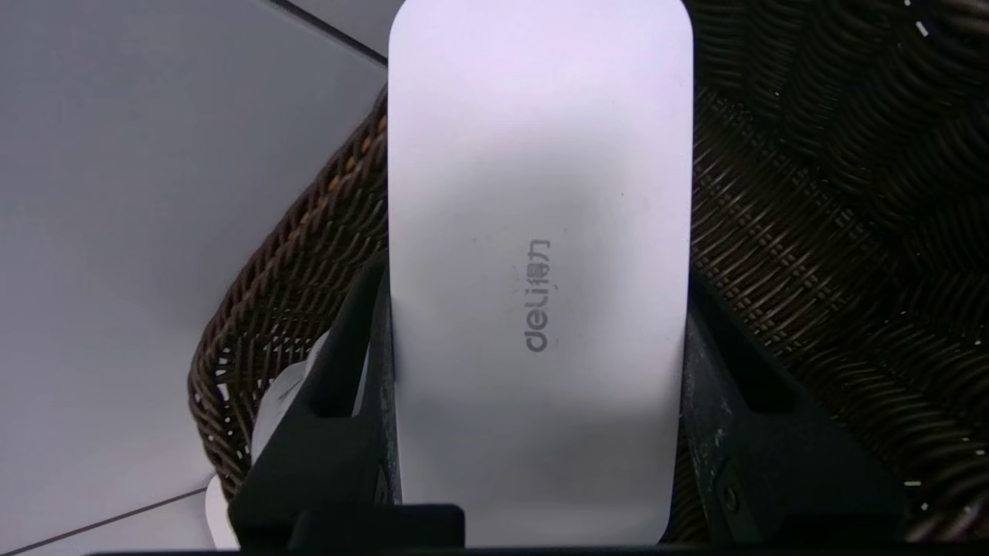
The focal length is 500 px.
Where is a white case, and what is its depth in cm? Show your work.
Position in the image: (541, 87)
Edges: (391, 272), (687, 272)
Span in the image = 687 - 391 = 296 px
Physical span ≈ 6.4 cm
Distance = focal length × physical span / span in the image = 500 × 6.4 / 296 = 10.8 cm
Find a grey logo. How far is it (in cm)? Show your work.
Position in the image: (537, 269)
Edges: (535, 351), (538, 239)
Span in the image = √((538 - 535)² + (351 - 239)²) = 112 px
Physical span ≈ 2.5 cm
Distance = focal length × physical span / span in the image = 500 × 2.5 / 112 = 11.2 cm
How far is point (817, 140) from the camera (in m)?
0.177
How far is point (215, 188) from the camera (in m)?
0.194
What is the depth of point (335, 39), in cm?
17.0
